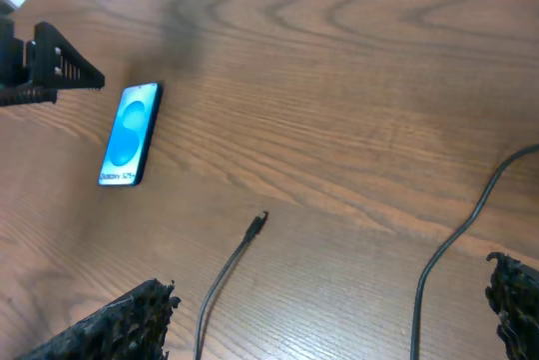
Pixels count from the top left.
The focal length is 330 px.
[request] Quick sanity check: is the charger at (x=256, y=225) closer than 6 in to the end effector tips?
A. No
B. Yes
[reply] A
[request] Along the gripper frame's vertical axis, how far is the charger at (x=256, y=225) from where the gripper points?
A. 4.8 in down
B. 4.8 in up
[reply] A
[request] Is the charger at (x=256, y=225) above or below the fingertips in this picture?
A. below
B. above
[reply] B
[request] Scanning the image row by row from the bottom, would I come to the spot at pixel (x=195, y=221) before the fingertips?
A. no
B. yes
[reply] A
